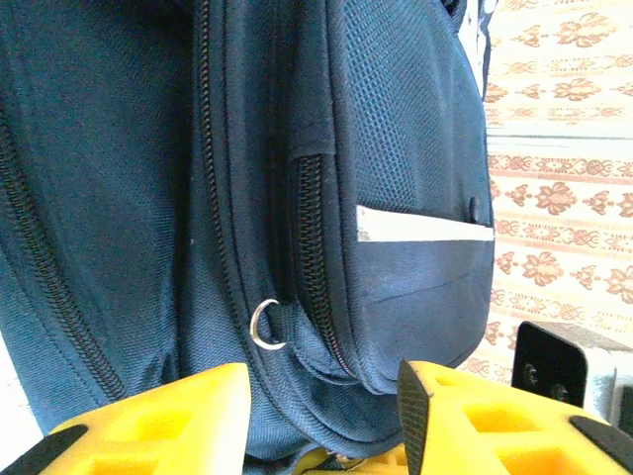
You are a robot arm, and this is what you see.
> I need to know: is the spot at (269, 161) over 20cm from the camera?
no
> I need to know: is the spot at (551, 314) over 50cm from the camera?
yes
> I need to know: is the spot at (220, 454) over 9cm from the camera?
no
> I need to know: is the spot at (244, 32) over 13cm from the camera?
no
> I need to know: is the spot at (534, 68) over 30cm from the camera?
yes
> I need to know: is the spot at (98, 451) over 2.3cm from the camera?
yes
